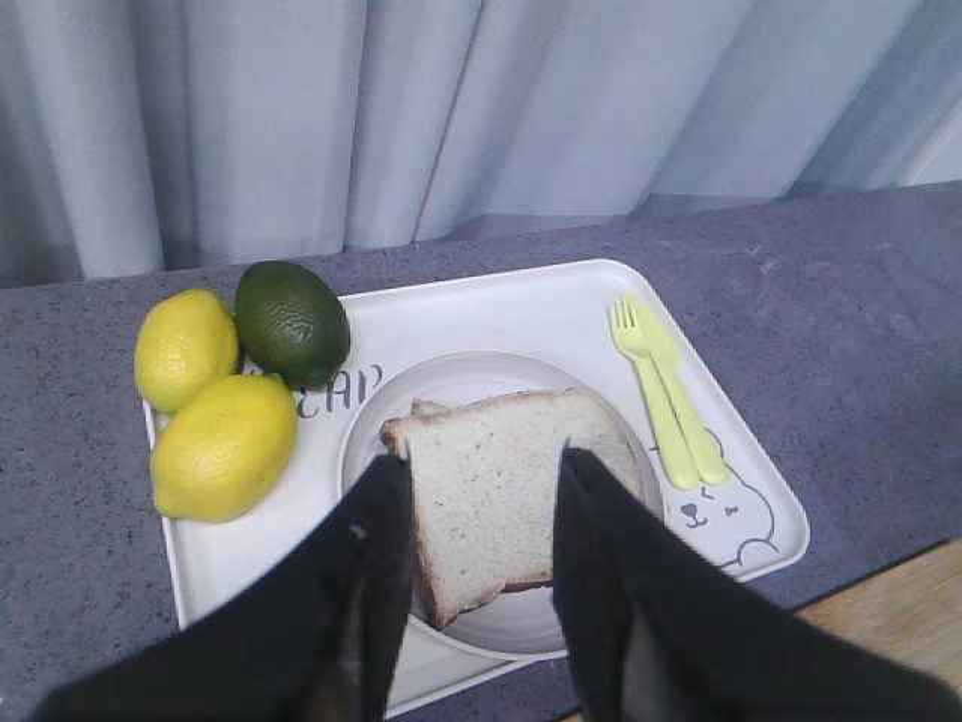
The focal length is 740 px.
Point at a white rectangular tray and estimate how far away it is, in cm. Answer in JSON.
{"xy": [546, 315], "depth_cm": 56.4}
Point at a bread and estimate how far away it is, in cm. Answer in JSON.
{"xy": [486, 458], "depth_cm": 41.0}
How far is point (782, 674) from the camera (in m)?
0.062
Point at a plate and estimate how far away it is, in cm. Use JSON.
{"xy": [516, 627], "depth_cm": 40.5}
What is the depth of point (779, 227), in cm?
70.7
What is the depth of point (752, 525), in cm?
47.9
